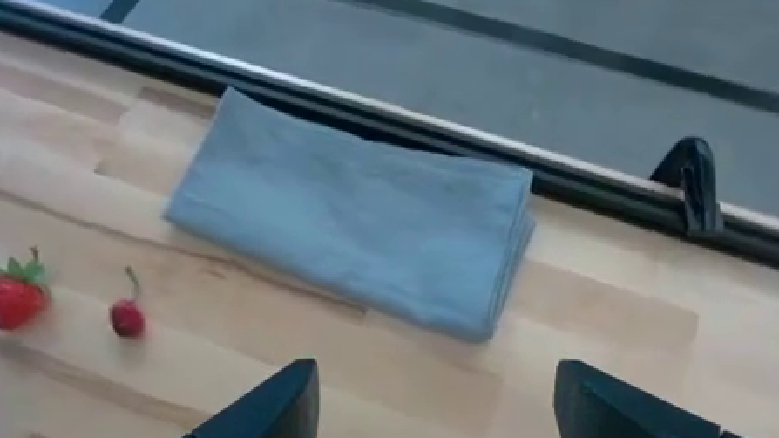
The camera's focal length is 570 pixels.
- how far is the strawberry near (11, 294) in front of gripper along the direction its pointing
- 9.1 inches
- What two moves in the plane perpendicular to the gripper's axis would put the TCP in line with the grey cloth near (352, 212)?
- left by 1.7 inches, down by 1.5 inches
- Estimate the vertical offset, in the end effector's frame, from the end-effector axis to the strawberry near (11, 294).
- down by 2.8 inches
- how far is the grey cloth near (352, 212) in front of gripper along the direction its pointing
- 12.0 inches
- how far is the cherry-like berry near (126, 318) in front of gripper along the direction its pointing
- 9.1 inches
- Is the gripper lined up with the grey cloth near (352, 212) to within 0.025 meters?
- no
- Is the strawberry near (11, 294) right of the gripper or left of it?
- left
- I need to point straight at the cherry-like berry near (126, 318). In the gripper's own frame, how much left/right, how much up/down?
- left by 7.2 inches, down by 3.5 inches
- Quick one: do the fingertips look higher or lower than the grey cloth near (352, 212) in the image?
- lower
